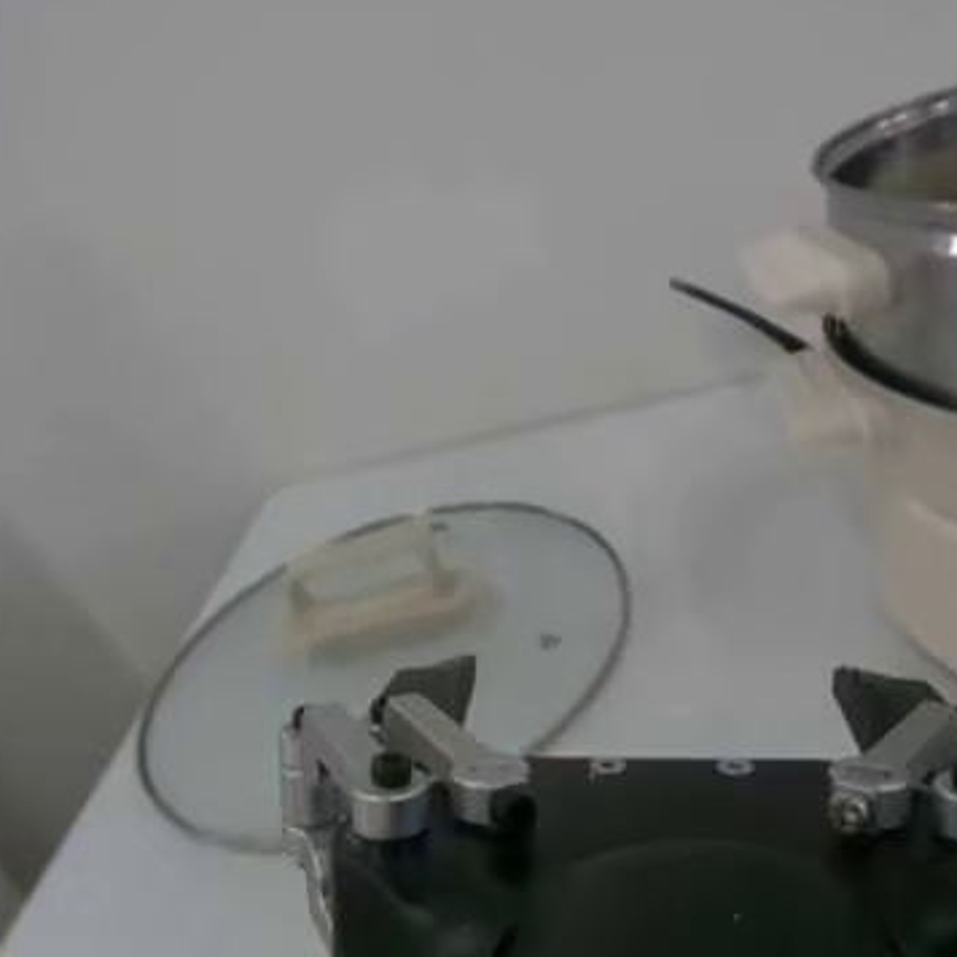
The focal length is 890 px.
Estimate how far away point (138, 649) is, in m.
0.80
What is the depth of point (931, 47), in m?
0.60
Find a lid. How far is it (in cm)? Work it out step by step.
Location: (506, 595)
Edges: (138, 759), (623, 568)
Size in pixels = sqrt((623 - 138)**2 + (759 - 568)**2) = 521 px
True size ~ 27.8 cm
Distance = focal length * true size / size in pixels = 890 * 27.8 / 521 = 47.5 cm
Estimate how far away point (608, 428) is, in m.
0.69
